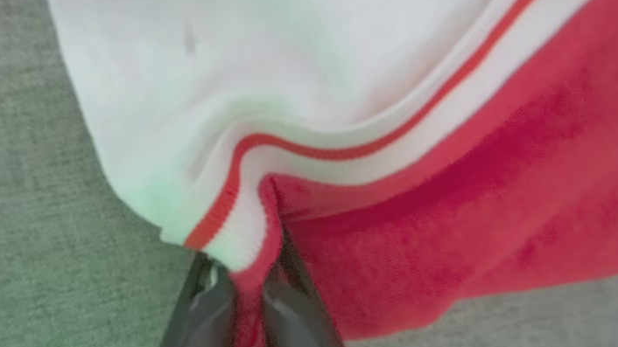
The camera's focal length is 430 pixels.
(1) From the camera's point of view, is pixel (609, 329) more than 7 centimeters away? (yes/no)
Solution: Yes
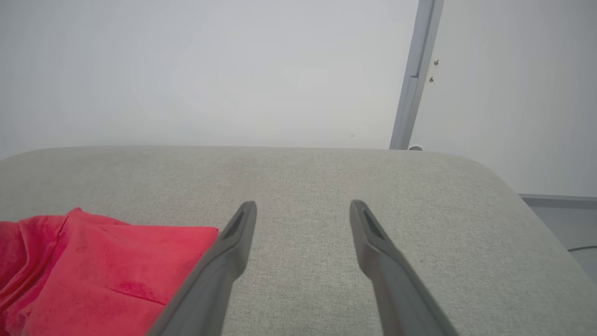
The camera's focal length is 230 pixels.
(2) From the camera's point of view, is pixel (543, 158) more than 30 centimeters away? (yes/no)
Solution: Yes
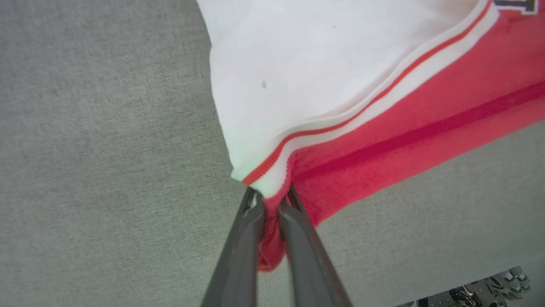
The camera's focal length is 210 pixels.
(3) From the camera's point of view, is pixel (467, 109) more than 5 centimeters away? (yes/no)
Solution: Yes
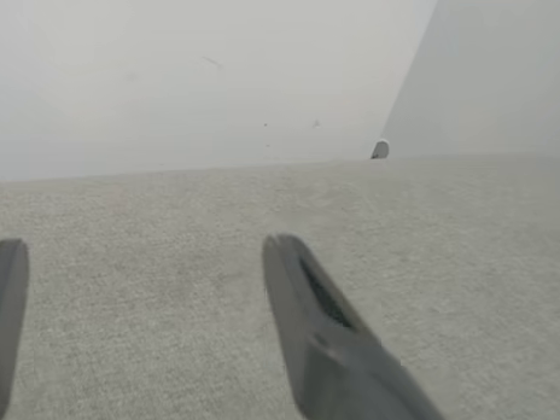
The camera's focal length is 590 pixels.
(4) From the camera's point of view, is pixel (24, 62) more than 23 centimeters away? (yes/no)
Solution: Yes
